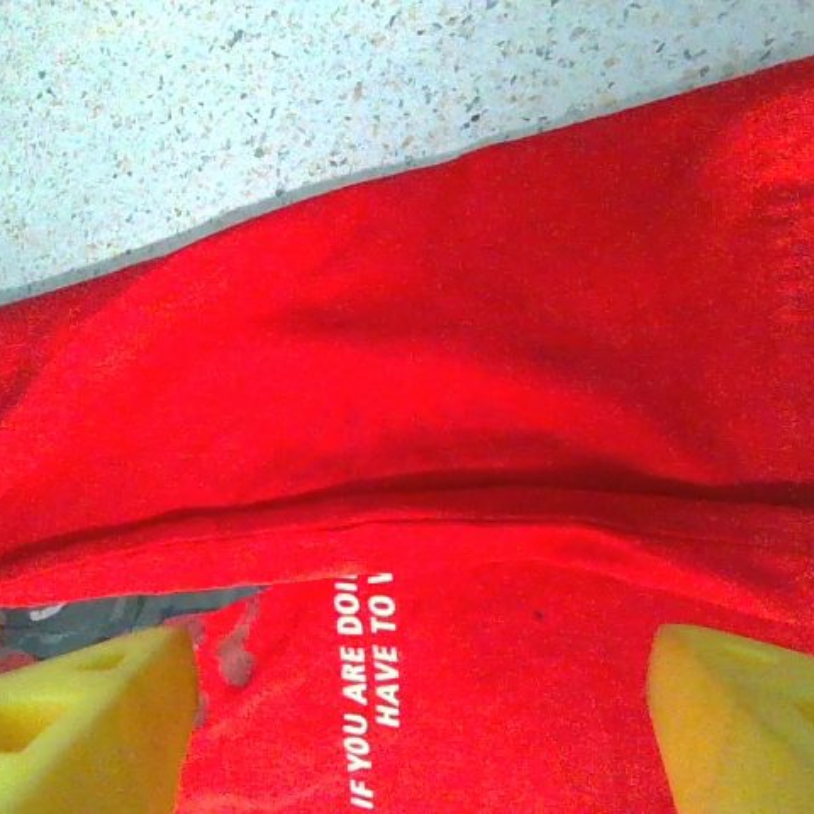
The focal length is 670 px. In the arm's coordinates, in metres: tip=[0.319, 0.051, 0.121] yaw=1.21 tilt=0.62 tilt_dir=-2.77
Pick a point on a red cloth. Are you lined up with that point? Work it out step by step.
Red cloth: at (553, 377)
Going straight down, the gripper lands at: (573, 538)
Offset right in the image ≈ -0.007 m
Offset up in the image ≈ 0.044 m
Image right, in the arm's axes = (cos(yaw), sin(yaw)) = (cos(1.21), sin(1.21)) = (0.353, 0.936)
Image up, in the arm's axes = (-sin(yaw), cos(yaw)) = (-0.936, 0.353)
Move = offset right × image right + offset up × image up = -0.007 × (0.353, 0.936) + 0.044 × (-0.936, 0.353) = (-0.044, 0.009) m
Target = tip + move = (0.319, 0.051) + (-0.044, 0.009) = (0.275, 0.060) m
Length of the move = √((-0.044)² + 0.009²) = 0.045 m
Lined up (within 0.02 m)? 0.045 ≥ 0.02, so no
